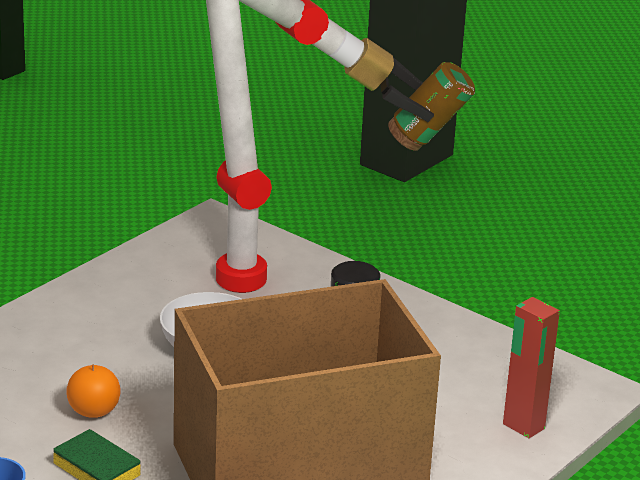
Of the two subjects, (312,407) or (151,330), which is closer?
(312,407)

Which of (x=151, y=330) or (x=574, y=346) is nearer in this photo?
(x=151, y=330)

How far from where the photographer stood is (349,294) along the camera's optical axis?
2.534 meters

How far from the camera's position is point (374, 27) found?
5.137 m

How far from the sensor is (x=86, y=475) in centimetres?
246.7

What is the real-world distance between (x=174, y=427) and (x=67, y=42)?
3.659 metres

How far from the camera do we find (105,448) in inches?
98.70

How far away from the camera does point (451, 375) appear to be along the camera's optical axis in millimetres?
2748

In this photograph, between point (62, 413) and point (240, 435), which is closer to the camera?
point (240, 435)

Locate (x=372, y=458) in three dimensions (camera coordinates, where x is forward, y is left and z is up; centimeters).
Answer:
(243.3, -6.9, -28.7)

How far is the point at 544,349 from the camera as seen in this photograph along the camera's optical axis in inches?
100.41

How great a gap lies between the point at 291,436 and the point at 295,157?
10.037ft

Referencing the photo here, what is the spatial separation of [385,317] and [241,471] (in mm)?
322

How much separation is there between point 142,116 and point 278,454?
3.305m

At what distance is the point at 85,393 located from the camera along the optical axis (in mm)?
2573

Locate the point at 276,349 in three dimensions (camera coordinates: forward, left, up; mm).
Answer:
(2537, 60, -150)

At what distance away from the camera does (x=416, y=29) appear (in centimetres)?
504.6
